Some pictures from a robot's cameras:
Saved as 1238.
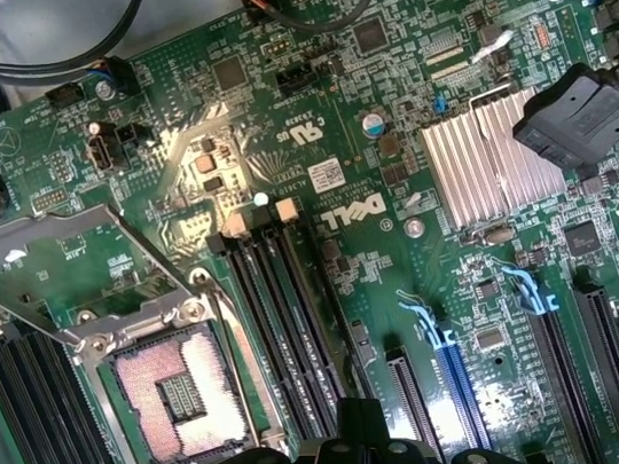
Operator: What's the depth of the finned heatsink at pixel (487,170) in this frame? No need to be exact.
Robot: about 7 inches
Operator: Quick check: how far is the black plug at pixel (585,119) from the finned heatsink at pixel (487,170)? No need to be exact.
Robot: about 2 inches
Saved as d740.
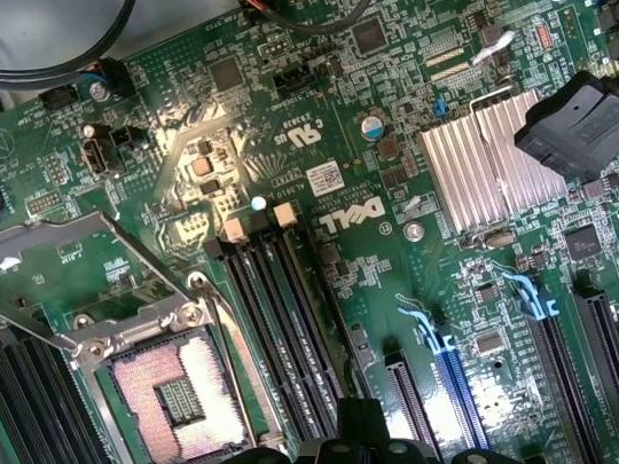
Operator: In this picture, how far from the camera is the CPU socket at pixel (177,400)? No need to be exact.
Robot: about 8 inches
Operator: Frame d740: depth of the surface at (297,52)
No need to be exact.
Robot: about 7 inches
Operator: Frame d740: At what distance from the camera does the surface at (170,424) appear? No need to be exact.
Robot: about 8 inches
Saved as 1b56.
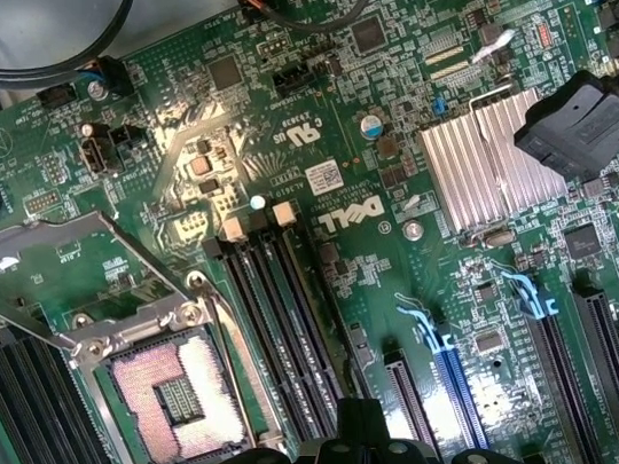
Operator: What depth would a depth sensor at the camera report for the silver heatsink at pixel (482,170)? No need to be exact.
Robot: about 7 inches
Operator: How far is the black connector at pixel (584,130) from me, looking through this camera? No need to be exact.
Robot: about 4 inches
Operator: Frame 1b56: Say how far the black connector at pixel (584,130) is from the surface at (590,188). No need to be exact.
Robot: about 3 inches
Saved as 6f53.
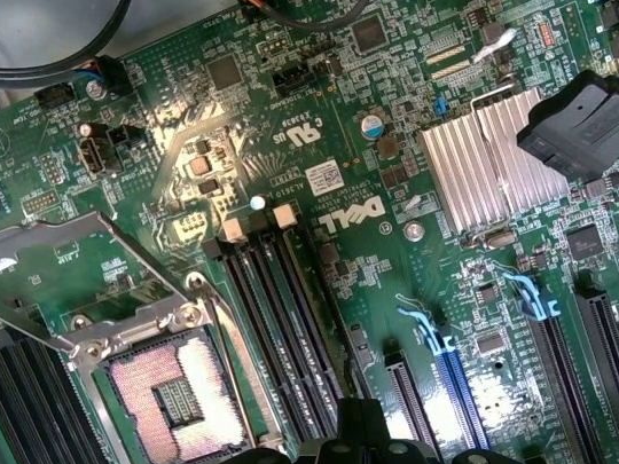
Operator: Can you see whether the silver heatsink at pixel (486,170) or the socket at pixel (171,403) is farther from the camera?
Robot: the socket
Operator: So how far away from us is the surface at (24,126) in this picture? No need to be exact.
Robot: about 8 inches
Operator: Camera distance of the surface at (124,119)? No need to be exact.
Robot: about 7 inches
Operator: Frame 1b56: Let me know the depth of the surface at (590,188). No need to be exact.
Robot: about 7 inches
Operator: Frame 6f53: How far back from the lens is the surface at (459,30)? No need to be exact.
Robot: about 7 inches
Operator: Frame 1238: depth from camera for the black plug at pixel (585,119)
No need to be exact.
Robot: about 4 inches
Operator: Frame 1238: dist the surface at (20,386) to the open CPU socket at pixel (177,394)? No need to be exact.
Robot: about 3 inches
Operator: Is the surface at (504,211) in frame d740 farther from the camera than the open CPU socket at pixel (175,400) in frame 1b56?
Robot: no
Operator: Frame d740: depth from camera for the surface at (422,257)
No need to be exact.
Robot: about 7 inches
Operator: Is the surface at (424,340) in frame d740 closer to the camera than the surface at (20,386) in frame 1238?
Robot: yes
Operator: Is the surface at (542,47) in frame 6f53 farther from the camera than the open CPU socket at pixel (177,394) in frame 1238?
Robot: no
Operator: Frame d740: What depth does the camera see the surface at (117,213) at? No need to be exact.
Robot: about 8 inches
